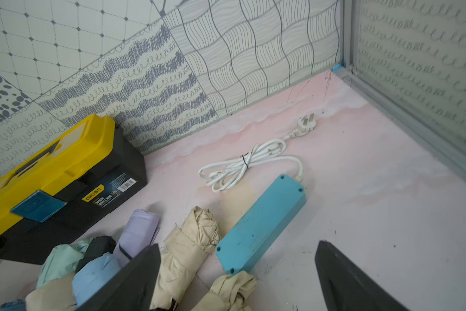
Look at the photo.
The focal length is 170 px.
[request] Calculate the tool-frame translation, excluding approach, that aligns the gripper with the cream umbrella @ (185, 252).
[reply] To line the gripper up with the cream umbrella @ (185, 252) in its own frame, it should move 3 in left and 6 in down.
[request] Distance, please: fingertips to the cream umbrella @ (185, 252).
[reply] The gap is 8 in.
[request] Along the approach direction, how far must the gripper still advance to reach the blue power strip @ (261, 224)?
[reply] Around 5 in to go.
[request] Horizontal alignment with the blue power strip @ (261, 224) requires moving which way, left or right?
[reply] The answer is right.
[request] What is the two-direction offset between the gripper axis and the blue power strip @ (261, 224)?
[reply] It's 1 in right and 5 in down in the gripper's frame.
